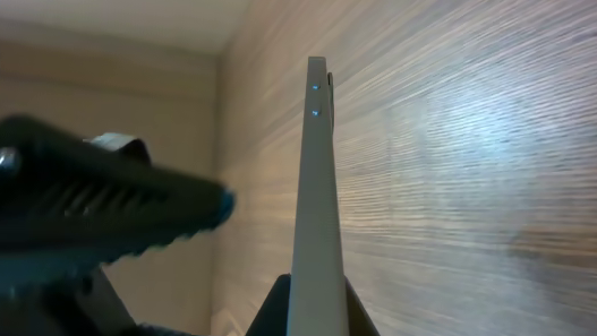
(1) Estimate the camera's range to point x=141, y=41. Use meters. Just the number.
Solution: 0.80
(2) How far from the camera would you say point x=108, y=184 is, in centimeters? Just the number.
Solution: 10
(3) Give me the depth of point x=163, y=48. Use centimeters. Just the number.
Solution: 82
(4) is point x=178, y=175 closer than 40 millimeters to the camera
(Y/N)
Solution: N
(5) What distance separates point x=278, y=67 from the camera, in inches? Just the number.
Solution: 20
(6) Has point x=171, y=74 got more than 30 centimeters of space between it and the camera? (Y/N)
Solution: Y
